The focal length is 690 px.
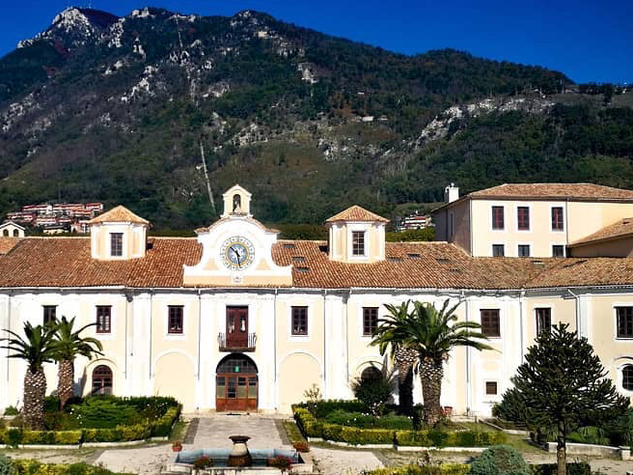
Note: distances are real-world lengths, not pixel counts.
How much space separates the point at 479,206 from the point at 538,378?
22.2m

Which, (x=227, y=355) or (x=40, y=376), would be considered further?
(x=227, y=355)

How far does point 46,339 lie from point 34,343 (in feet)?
1.80

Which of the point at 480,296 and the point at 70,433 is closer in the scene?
the point at 70,433

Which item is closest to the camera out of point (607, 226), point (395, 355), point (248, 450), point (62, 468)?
point (62, 468)

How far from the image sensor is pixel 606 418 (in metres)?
21.7

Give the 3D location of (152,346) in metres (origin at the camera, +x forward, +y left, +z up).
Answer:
(34.66, 8.37, -5.56)

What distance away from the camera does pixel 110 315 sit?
34.5m

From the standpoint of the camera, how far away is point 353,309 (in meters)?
36.2

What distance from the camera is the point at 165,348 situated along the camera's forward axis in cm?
3482

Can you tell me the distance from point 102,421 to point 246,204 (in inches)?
547

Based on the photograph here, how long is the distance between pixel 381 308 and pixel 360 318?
3.96 ft

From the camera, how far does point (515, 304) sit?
37.4 meters

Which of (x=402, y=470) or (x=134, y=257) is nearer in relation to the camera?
(x=402, y=470)

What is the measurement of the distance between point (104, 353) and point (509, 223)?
81.7ft

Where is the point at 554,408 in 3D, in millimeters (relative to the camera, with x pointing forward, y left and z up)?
(21364, -7043, -5141)

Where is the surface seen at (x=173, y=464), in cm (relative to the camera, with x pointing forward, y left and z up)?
(2271, 483, -770)

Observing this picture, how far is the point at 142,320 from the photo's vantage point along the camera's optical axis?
3453cm

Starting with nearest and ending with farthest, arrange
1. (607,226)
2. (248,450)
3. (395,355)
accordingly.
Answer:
(248,450) → (395,355) → (607,226)

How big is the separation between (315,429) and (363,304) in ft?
30.8

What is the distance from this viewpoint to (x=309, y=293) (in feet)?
118

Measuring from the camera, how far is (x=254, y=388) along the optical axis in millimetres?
35637

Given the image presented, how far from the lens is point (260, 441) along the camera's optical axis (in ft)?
90.2
